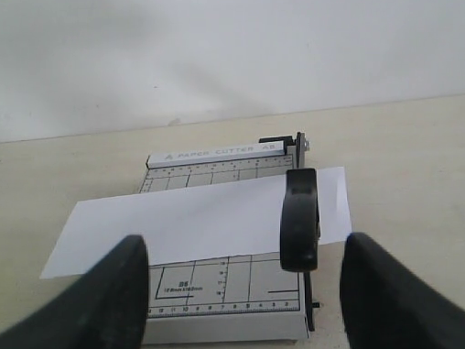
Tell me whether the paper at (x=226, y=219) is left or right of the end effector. left
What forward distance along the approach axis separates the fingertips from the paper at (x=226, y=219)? approximately 11.1 in
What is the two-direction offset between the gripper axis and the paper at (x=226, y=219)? left: 0.6 in and down: 5.9 in
